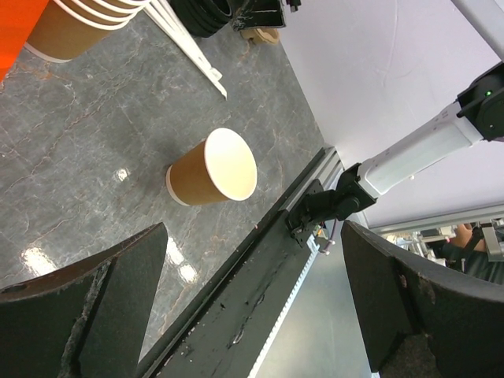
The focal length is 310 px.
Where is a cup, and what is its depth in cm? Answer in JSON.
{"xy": [217, 171], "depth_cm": 34.3}
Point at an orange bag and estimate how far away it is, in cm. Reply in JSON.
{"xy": [20, 15], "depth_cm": 19.3}
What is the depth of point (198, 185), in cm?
35.4
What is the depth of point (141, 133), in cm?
38.6
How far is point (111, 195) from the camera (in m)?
0.335
